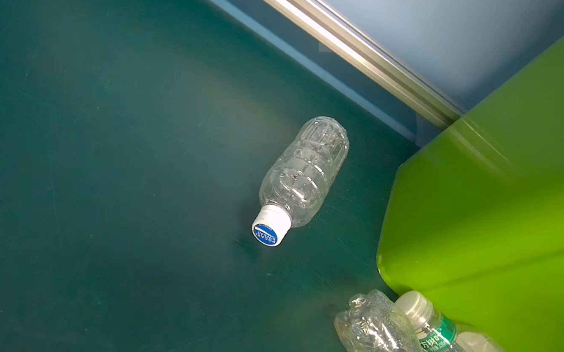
Q: how far is point (175, 337) from point (515, 322) in real life
No need to be exact.
A: 31cm
Q: Now find how far point (76, 265) is from point (547, 254). No need to be exact.
A: 34cm
Q: Distance from camera to point (43, 138): does it exceed 8cm?
A: yes
